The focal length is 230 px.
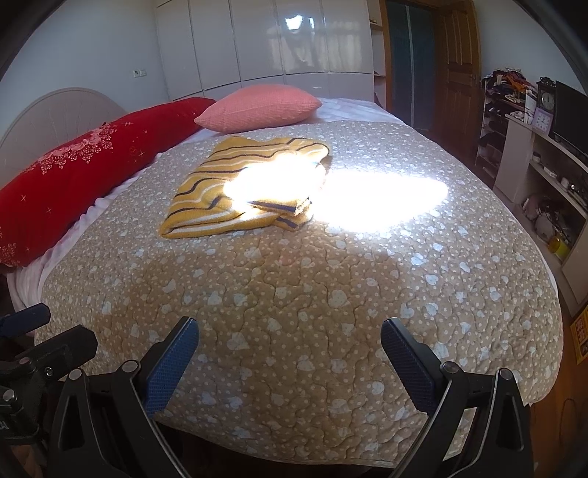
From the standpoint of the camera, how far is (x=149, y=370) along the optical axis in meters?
0.063

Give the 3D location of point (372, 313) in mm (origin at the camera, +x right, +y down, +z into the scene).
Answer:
(74, 53, 188)

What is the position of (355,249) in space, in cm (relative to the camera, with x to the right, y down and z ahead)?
(7.2, -0.5, 24.3)

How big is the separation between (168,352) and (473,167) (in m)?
2.799

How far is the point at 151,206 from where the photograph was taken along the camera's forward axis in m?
0.399

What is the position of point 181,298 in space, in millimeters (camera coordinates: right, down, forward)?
(-117, 48, 221)

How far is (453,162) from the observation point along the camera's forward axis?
40.5 centimetres

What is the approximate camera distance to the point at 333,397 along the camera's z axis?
144mm

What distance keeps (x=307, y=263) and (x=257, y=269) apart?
0.053 metres

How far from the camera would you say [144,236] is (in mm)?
314

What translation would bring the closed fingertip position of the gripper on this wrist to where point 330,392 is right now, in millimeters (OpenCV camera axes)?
(30, 69, 18)

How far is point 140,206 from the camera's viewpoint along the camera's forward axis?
1.326ft

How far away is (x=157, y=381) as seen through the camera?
0.063 meters

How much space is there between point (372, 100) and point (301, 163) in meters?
2.224

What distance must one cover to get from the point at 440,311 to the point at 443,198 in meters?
0.219

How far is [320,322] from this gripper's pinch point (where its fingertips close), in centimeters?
7.0

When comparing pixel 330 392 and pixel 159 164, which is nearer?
pixel 330 392

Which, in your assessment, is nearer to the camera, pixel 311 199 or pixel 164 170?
pixel 311 199

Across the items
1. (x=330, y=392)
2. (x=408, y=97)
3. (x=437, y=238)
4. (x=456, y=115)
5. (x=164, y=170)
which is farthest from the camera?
(x=408, y=97)

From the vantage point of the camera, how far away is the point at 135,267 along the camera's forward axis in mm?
262

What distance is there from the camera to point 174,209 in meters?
0.277

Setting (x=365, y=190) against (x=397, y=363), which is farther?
(x=365, y=190)

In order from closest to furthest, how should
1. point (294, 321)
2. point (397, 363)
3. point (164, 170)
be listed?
point (397, 363), point (294, 321), point (164, 170)

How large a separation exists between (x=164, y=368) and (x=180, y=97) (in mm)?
2675

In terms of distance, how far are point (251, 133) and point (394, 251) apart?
2.035 ft

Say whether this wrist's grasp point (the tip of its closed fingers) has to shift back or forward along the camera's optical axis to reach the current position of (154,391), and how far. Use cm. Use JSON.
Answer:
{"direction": "back", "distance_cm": 6.9}

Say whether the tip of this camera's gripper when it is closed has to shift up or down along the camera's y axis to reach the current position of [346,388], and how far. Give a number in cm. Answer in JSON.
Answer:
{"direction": "down", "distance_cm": 6.7}
